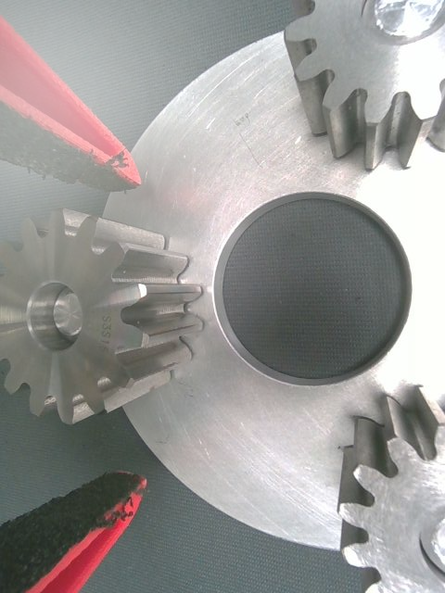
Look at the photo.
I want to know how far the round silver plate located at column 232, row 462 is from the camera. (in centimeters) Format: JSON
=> {"answer_cm": 10.1}
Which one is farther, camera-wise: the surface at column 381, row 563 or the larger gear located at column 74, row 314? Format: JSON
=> {"answer": "larger gear located at column 74, row 314"}
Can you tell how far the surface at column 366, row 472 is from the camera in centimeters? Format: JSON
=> {"answer_cm": 6.3}
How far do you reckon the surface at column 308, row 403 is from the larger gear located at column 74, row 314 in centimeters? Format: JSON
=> {"answer_cm": 6.5}
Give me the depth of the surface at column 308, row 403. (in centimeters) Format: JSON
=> {"answer_cm": 9.3}
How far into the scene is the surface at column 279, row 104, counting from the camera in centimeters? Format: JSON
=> {"answer_cm": 9.2}
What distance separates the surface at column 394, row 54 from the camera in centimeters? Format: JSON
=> {"answer_cm": 6.0}
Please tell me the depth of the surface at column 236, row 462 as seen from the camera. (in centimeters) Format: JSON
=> {"answer_cm": 10.1}
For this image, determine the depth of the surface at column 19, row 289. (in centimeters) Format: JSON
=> {"answer_cm": 9.0}
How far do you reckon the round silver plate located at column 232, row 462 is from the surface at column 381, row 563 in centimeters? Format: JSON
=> {"answer_cm": 4.7}
